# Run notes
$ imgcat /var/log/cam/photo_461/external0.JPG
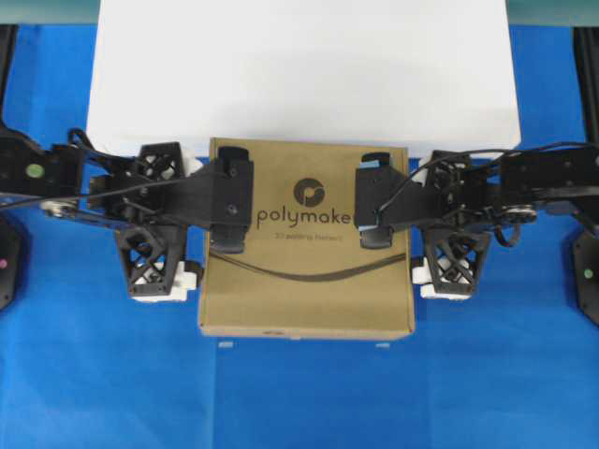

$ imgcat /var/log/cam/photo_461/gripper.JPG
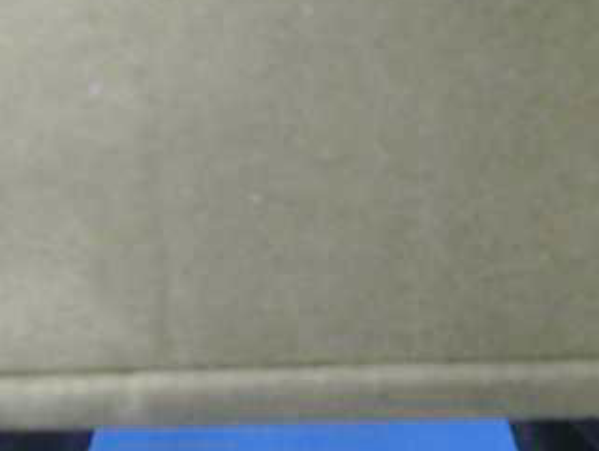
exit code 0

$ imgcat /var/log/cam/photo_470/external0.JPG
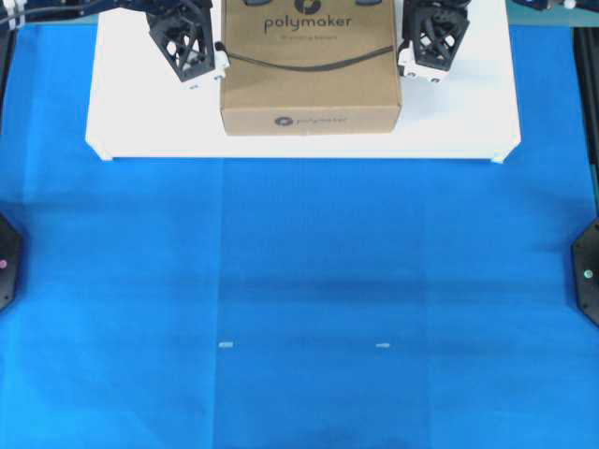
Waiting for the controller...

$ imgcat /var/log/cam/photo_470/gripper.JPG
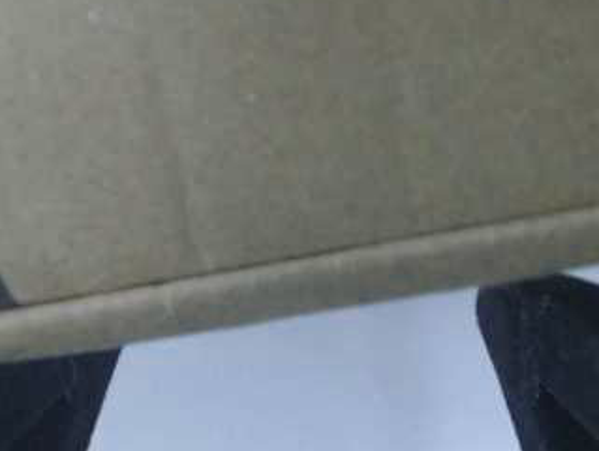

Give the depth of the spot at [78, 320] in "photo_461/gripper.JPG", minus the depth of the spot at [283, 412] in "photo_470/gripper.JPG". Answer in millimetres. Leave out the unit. -164
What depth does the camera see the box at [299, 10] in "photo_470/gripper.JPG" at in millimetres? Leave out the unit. 87
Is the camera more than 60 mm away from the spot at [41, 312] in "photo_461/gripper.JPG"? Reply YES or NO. YES
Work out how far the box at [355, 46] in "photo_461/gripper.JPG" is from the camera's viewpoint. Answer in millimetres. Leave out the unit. 85
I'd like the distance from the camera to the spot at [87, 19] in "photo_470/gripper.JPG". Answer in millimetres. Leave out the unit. 87
